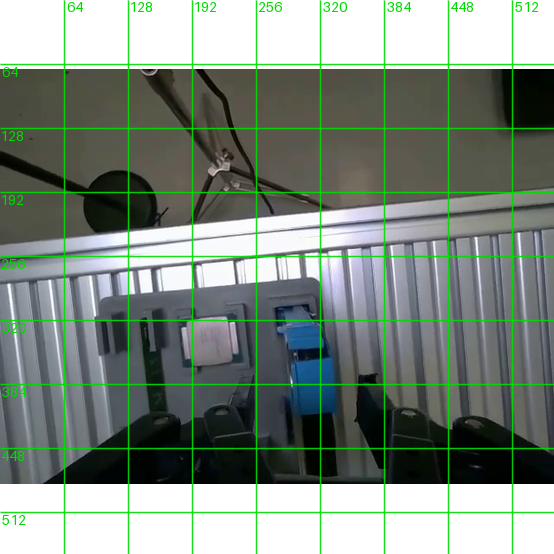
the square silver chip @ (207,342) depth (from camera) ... 0.304 m
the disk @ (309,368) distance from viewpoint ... 0.158 m
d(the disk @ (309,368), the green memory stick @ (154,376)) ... 0.197 m
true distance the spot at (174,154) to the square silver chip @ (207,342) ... 0.987 m
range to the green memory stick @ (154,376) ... 0.305 m
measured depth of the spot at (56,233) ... 1.124 m
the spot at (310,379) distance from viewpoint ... 0.158 m
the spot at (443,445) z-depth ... 0.102 m
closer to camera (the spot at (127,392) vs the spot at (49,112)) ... The spot at (127,392)
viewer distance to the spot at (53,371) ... 0.320 m
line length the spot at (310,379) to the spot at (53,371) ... 0.281 m
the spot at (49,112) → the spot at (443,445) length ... 1.450 m
